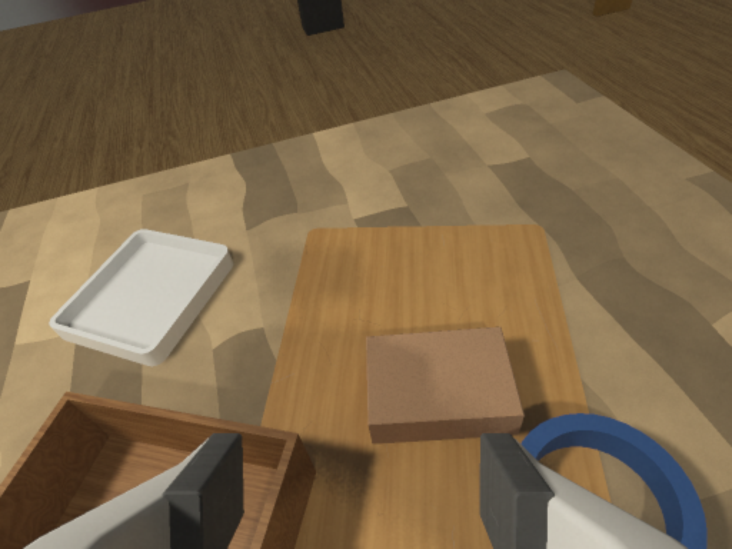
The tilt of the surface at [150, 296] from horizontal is 0°.
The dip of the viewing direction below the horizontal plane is 47°.
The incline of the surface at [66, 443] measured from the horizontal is 90°.
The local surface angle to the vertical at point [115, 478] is 90°.
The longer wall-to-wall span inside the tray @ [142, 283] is 4.5 inches.
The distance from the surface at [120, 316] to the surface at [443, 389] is 11.2 inches.
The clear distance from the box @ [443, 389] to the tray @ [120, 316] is 6.2 inches.
